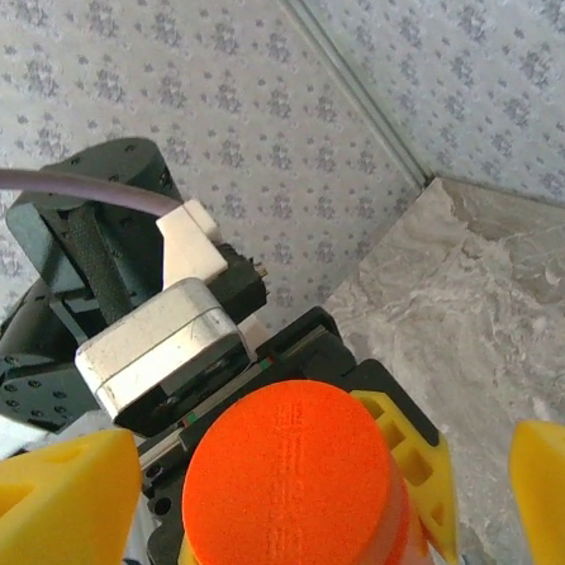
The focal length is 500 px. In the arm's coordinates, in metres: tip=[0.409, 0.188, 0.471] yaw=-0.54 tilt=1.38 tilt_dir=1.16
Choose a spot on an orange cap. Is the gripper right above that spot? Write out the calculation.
Orange cap: pixel (293, 482)
Spot straight below the gripper: (380, 492)
Error right in the picture ≈ -0.017 m
Error up in the picture ≈ 0.004 m
Picture right, in the arm's axes = (cos(yaw), sin(yaw)) = (cos(-0.54), sin(-0.54)) = (0.858, -0.514)
Picture up, in the arm's axes = (-sin(yaw), cos(yaw)) = (0.514, 0.858)
Move = error right × picture right + error up × picture up = -0.017 × (0.858, -0.514) + 0.004 × (0.514, 0.858) = (-0.013, 0.012) m
Target = tip + move = (0.409, 0.188) + (-0.013, 0.012) = (0.396, 0.200) m
Distance to move = √((-0.013)² + 0.012²) = 0.018 m
Lined up (within 0.02 m)? 0.018 < 0.02, so yes
